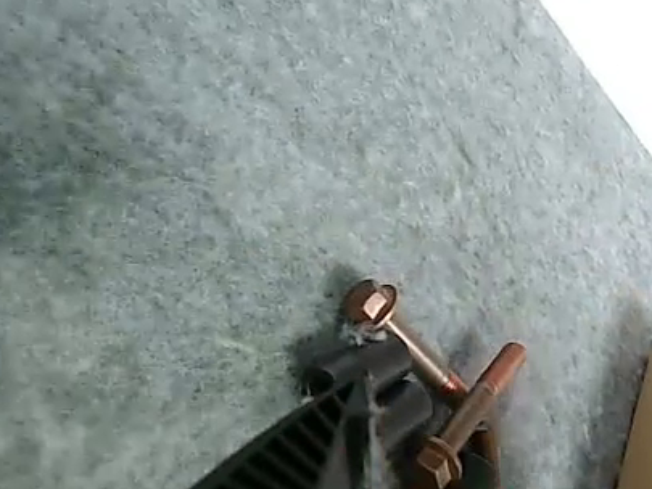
Depth reading at the loose sleeves @ (321, 377) in m?
About 0.204 m.
Depth reading at point (385, 110) in m?
About 0.291 m.
Depth reading at point (374, 13) in m?
About 0.310 m.
Depth reading at point (15, 79) in m?
About 0.188 m.
Depth reading at point (253, 390) in m?
About 0.200 m.
Depth reading at point (322, 242) in m?
About 0.240 m.
Estimate the true distance between the loose sleeves @ (321, 377) and point (409, 200). Measure in m.
About 0.101 m.
